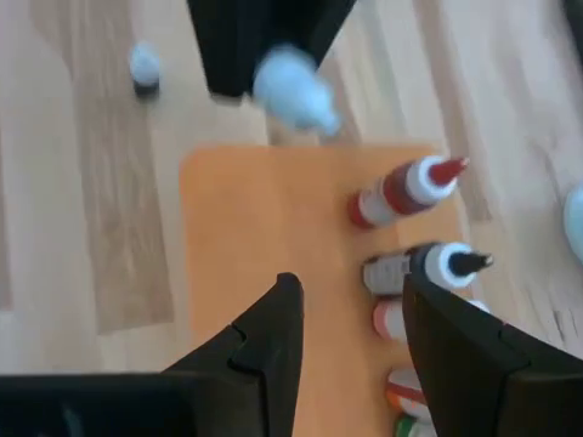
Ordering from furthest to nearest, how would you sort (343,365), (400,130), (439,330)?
1. (400,130)
2. (343,365)
3. (439,330)

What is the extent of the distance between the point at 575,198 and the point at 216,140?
368 mm

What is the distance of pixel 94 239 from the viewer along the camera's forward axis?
0.266m

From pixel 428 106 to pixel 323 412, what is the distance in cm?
28.5

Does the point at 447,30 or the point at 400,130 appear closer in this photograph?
the point at 400,130

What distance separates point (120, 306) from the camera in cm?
26.2

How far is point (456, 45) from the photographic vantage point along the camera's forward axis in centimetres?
40.0

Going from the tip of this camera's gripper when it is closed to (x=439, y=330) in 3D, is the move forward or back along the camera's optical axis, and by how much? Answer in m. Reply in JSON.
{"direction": "back", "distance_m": 0.029}

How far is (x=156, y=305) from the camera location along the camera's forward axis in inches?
10.57

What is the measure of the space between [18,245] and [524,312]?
0.406 metres

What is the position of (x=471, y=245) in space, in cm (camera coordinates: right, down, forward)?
(16.6, 2.5, 35.3)

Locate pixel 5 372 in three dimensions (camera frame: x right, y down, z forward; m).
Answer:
(-0.166, 0.089, 0.238)

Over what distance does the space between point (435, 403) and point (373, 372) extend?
23.4 centimetres

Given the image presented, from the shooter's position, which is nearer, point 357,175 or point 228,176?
point 228,176

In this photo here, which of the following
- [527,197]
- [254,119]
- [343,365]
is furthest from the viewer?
[527,197]

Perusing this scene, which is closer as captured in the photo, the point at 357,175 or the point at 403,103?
the point at 357,175

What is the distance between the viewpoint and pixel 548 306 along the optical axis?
1.197 feet

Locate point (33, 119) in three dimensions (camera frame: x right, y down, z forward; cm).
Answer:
(-17.0, -6.5, 27.1)

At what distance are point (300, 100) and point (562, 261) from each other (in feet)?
1.307

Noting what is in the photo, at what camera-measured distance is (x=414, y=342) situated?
0.094 meters

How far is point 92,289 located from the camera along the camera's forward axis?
260mm

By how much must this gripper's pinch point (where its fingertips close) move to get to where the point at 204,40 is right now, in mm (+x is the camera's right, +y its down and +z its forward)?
(-41, -68, 2)

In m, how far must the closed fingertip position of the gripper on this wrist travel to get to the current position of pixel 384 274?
0.180

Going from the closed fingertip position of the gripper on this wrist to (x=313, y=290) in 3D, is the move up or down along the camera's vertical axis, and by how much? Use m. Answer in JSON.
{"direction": "down", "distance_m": 0.036}

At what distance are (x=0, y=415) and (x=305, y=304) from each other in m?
0.267

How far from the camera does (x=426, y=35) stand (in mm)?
391

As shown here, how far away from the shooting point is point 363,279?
0.314m
